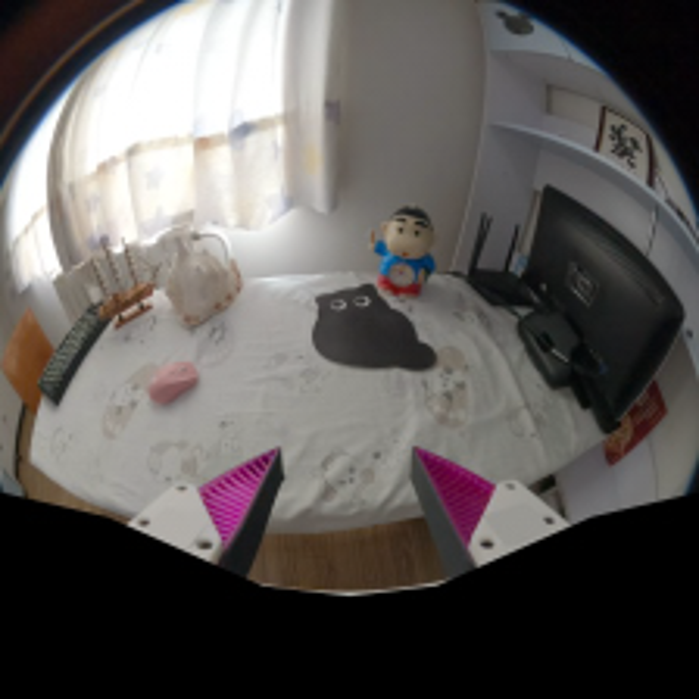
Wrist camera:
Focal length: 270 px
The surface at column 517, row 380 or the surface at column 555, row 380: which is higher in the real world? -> the surface at column 555, row 380
